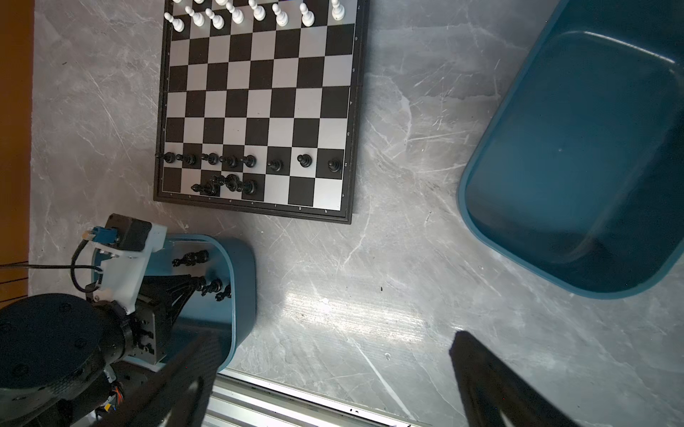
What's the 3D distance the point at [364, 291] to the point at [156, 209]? 0.36 meters
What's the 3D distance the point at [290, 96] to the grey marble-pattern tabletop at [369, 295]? 0.26 meters
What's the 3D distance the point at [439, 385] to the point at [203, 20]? 0.56 meters
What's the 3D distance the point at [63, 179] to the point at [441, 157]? 0.67 meters
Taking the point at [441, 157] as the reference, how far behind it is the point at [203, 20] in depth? 0.06 meters
